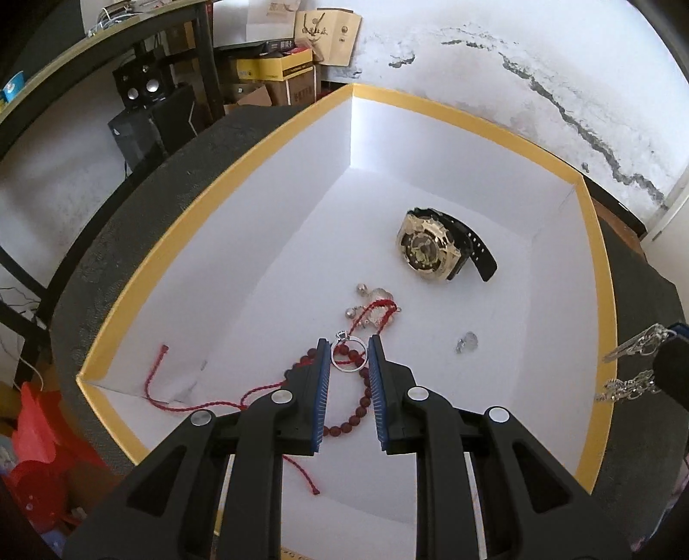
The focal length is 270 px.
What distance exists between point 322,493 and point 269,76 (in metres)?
1.294

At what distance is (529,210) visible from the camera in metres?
0.220

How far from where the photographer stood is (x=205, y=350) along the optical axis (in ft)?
0.563

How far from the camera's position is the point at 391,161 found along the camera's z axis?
263mm

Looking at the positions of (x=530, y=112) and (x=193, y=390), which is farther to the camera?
(x=530, y=112)

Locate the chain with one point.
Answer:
(637, 344)

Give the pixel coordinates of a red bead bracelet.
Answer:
[357, 405]

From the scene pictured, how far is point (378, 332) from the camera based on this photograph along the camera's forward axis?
0.618ft

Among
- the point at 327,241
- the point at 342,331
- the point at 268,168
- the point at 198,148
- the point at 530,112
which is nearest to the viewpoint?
the point at 268,168

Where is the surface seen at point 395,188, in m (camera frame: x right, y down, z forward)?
(0.055, -0.100, 0.275)

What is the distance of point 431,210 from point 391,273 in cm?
7.0

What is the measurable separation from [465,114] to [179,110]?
91.9 centimetres

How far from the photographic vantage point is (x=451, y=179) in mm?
246

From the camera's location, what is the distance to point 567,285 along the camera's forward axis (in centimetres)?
15.3

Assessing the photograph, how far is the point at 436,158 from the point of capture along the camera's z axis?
0.770 feet

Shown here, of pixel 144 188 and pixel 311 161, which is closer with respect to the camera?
pixel 311 161

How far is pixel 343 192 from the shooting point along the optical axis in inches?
10.56

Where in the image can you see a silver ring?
(348, 359)

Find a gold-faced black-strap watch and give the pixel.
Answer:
(430, 254)

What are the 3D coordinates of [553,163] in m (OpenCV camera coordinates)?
(0.188, -0.105, 0.167)

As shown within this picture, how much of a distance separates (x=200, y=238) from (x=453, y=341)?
192mm
